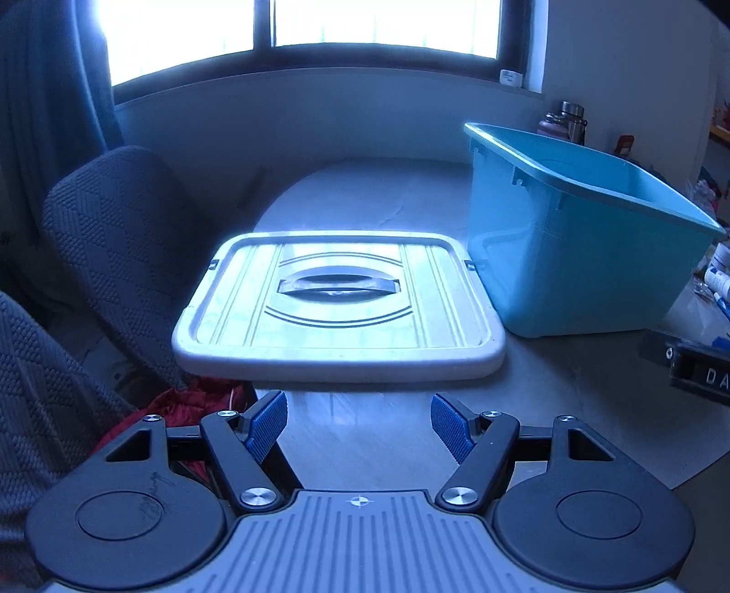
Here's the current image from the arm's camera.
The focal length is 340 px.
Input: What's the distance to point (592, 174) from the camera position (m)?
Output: 0.377 m
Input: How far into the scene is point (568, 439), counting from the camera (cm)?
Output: 7.6 cm
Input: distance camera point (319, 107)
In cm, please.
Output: 70.5 cm
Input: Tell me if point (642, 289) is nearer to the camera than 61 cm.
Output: Yes
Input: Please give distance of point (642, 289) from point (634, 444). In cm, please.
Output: 16.3 cm
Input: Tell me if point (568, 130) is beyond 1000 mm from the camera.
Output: No
